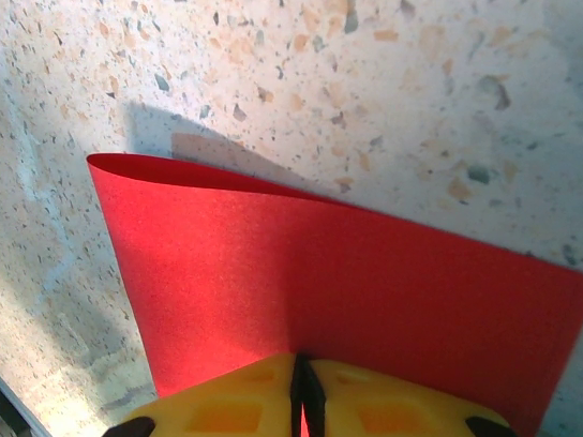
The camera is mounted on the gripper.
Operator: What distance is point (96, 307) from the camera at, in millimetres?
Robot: around 154 mm
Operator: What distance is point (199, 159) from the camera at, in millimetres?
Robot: around 88 mm
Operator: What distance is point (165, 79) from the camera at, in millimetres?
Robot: around 85 mm
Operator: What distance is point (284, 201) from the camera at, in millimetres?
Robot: around 74 mm
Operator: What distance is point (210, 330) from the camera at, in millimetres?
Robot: around 102 mm
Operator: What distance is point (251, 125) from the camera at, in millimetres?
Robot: around 75 mm
